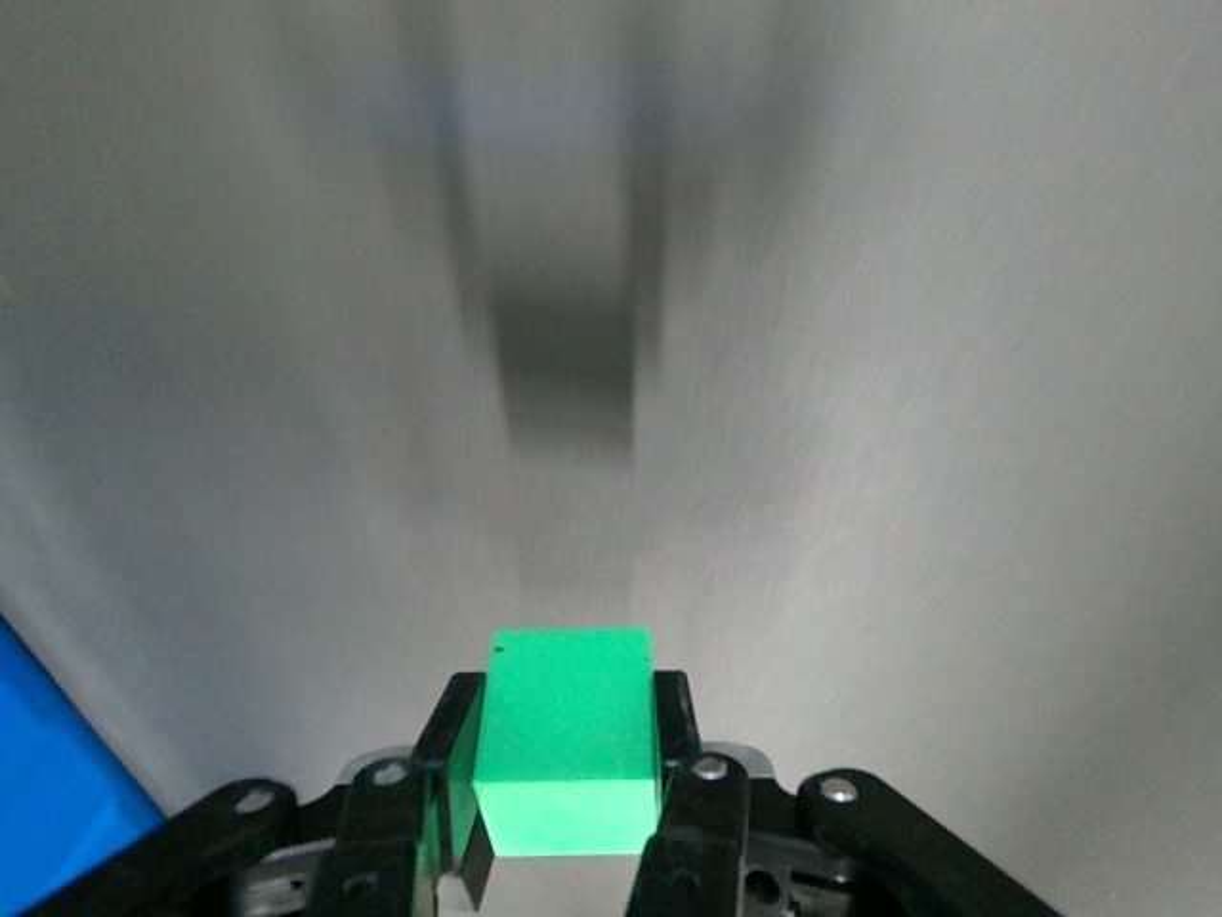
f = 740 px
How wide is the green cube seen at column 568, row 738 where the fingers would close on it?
34 mm
